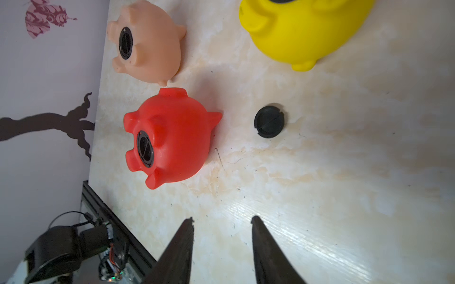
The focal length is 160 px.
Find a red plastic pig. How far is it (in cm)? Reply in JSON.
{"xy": [171, 124], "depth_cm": 17.8}
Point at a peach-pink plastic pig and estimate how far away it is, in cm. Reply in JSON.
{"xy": [146, 36], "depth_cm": 23.5}
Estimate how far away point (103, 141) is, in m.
0.54
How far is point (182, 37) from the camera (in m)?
0.30
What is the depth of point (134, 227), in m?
0.38
